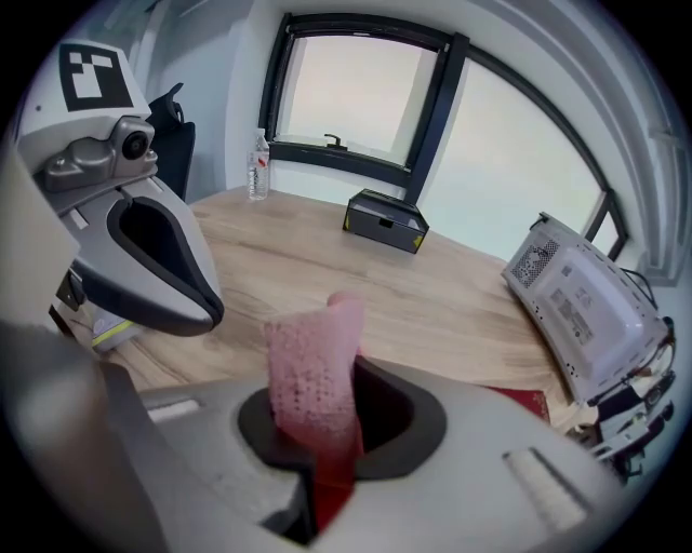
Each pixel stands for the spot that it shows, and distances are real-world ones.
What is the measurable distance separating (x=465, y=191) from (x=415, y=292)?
0.95 metres

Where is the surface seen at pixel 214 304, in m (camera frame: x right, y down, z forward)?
(-0.078, 0.016, 0.080)

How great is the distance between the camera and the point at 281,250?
0.967 ft

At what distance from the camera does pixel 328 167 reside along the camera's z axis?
834 mm

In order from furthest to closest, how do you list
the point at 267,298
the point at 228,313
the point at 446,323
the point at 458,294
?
the point at 458,294 > the point at 446,323 > the point at 267,298 > the point at 228,313

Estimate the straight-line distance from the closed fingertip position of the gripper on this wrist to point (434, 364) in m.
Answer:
0.15

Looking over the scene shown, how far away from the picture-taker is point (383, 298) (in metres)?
0.25

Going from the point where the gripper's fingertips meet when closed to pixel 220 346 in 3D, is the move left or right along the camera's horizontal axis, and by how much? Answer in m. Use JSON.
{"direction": "left", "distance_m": 0.131}

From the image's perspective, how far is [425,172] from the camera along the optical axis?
0.71 meters

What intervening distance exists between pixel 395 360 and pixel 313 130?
3.758 feet

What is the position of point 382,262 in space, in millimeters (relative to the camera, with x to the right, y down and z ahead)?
(74, -28, 334)

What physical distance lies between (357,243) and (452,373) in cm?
30.9

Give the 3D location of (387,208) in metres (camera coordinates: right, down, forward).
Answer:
(0.121, -0.200, 0.454)

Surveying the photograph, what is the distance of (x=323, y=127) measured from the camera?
0.74 m

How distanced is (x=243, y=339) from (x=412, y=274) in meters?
0.31

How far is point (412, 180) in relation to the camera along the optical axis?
752 millimetres

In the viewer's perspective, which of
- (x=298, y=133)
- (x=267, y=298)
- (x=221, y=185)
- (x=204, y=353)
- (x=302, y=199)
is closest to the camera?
(x=204, y=353)

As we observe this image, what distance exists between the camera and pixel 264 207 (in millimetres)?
436

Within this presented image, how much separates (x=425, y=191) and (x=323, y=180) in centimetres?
60.9

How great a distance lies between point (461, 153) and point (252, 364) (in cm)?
120.4

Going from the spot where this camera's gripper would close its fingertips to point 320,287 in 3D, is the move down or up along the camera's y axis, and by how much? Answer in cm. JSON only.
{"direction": "up", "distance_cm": 3.6}

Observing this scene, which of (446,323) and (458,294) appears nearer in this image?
(446,323)

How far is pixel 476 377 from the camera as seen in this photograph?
0.17 m

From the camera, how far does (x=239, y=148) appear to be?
2.038ft

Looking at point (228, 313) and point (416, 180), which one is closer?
point (228, 313)

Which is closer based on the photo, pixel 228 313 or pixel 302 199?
pixel 228 313

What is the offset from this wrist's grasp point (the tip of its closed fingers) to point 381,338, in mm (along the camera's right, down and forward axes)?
(50, 26, 90)
